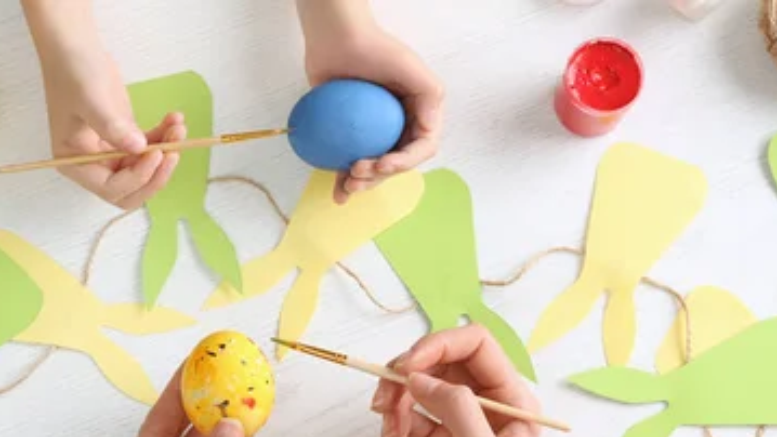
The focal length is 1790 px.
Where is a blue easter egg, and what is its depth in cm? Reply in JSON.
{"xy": [345, 124], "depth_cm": 86.9}
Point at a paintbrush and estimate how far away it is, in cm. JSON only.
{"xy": [152, 148], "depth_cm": 87.8}
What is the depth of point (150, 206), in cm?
93.2
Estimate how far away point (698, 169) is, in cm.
92.8
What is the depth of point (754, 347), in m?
0.912
